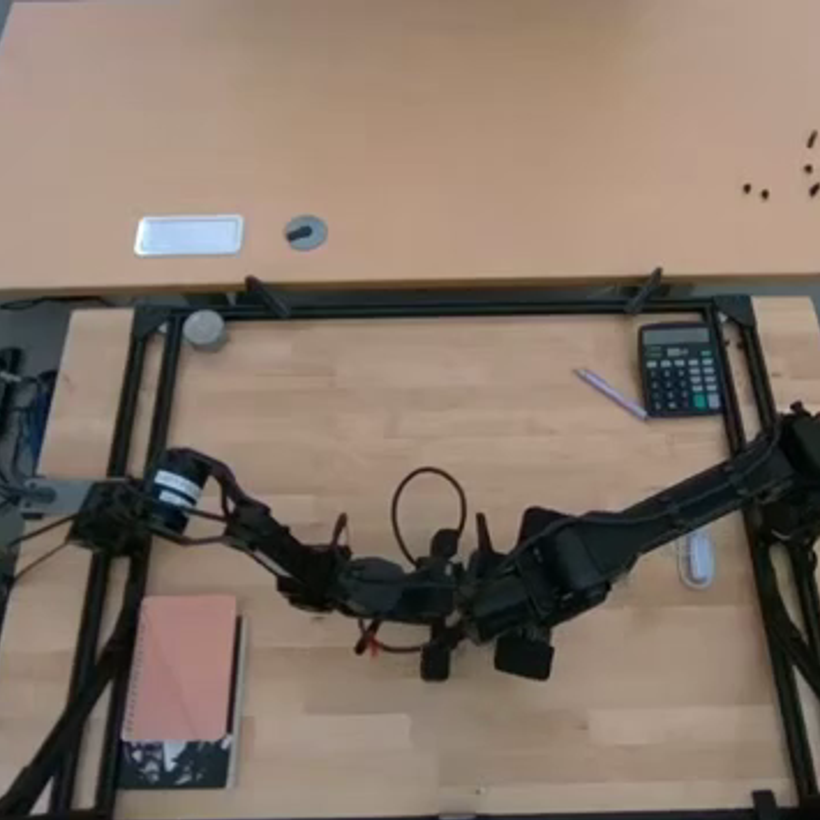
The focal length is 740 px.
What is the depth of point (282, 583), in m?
0.873
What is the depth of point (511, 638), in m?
0.794
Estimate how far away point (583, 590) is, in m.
0.644
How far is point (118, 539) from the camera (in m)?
0.899
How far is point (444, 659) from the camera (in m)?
0.884
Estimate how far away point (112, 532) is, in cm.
88.9
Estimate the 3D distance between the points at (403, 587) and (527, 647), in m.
0.186
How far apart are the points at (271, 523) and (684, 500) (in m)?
0.413
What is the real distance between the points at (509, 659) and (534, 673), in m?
0.031
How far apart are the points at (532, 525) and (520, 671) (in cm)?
15.9
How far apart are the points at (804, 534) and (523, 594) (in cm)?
43.6
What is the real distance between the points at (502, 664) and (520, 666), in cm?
2.0
